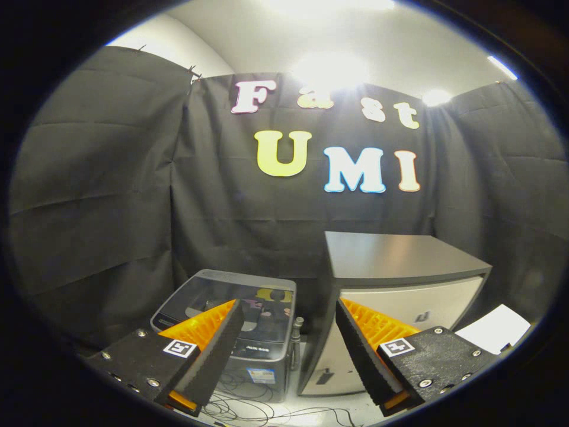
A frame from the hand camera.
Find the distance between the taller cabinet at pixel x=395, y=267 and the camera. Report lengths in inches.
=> 13.0 inches
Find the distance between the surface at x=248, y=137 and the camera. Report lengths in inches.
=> 41.3 inches
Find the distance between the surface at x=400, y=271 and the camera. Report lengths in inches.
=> 12.0 inches
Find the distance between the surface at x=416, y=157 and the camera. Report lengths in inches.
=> 40.7 inches
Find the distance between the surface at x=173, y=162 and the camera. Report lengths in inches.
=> 35.2 inches
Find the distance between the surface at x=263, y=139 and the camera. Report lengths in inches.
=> 41.8 inches
